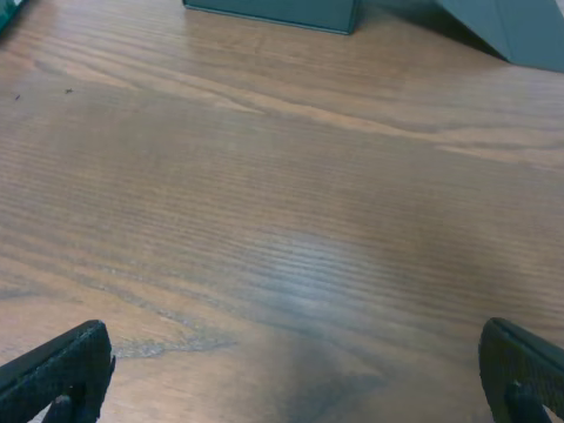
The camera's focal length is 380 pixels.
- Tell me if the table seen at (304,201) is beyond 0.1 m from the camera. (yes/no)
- Yes
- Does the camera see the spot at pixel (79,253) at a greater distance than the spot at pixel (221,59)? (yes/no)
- No
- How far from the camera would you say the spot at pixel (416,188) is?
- 0.270 m
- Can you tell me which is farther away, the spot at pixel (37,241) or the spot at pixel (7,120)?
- The spot at pixel (7,120)
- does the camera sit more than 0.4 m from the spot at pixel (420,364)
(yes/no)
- No
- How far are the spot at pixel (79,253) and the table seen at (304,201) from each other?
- 0.143 m
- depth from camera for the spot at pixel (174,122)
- 0.297 m
